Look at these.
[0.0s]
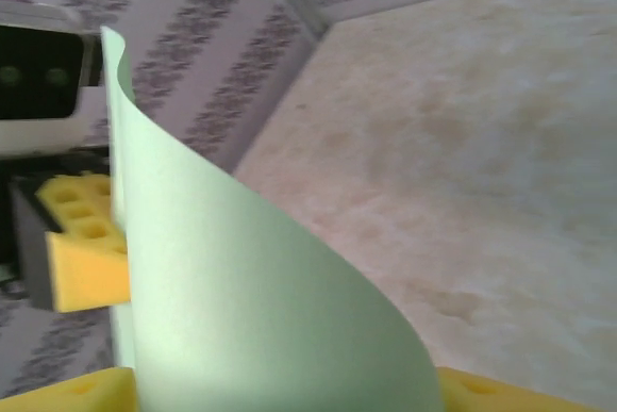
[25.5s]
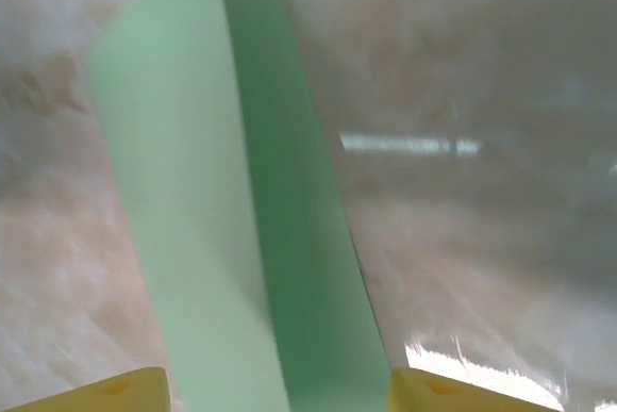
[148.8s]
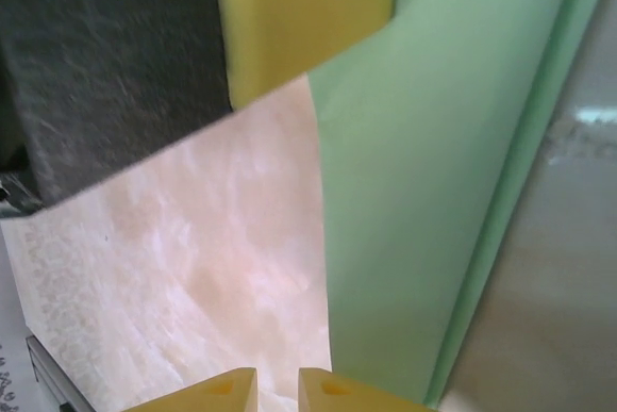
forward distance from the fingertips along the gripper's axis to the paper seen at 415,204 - 1.3 cm
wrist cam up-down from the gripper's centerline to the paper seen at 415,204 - Up 3.9 cm
